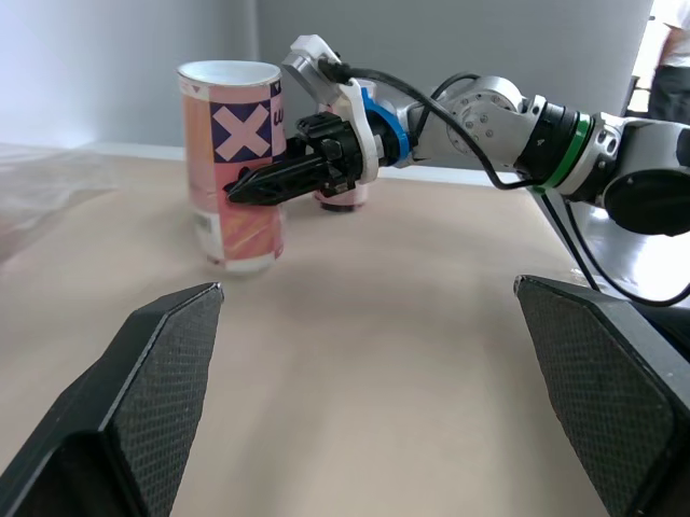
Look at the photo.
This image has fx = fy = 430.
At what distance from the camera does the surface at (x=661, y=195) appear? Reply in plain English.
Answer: Roughly 30.0 centimetres.
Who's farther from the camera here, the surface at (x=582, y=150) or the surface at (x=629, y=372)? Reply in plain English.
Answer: I think the surface at (x=582, y=150).
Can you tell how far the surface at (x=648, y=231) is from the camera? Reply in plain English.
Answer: It's about 32.0 centimetres away.
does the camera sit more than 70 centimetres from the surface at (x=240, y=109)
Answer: no
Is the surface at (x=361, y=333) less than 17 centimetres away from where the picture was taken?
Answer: no
